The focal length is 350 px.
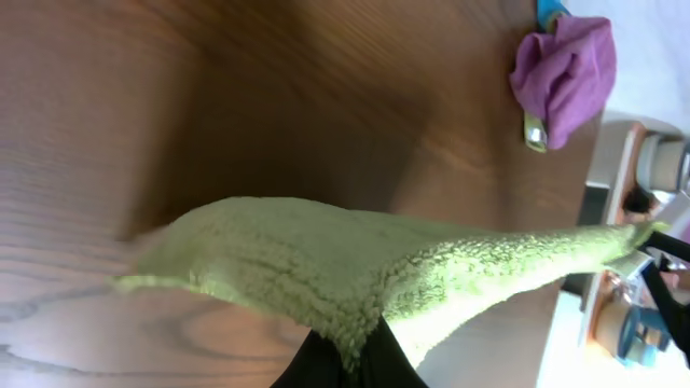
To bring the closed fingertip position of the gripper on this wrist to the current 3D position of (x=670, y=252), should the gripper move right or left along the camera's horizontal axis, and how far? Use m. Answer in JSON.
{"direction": "right", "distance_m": 0.226}

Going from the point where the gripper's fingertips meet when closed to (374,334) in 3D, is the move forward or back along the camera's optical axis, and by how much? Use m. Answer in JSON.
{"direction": "back", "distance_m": 0.023}

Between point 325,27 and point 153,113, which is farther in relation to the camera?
point 325,27

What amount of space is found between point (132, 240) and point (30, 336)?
0.083 m

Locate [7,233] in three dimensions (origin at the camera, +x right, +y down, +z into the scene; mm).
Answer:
(-211, 24, 215)

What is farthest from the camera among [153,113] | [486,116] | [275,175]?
[486,116]

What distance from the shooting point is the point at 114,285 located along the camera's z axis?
25.5 cm

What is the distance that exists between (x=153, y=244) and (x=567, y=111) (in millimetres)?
626

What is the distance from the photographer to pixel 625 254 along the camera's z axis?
0.810 ft

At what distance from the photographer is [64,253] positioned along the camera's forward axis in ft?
0.770

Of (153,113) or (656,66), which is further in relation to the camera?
(656,66)

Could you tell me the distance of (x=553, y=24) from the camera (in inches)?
22.14

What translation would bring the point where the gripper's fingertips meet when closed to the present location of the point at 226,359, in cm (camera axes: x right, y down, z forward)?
(-11.2, 12.1, 23.0)

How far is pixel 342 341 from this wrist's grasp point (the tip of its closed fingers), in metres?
0.026

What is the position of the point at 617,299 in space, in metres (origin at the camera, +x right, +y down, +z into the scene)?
(0.859, 0.333, 1.104)

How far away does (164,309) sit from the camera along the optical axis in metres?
0.283

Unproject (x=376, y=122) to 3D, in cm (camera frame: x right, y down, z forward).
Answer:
(3.3, -8.2, 39.6)

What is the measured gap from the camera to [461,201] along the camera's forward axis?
53.4 cm

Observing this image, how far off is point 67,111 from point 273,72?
6.02 inches

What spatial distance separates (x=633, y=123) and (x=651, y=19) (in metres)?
0.551

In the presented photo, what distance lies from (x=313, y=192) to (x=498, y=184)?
15.04 inches

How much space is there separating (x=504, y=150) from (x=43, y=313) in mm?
610

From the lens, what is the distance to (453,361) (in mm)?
599

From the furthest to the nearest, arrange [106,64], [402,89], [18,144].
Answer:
[402,89] > [106,64] > [18,144]

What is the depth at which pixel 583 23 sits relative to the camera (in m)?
0.526

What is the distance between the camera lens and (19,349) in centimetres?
22.9

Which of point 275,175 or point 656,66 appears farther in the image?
point 656,66
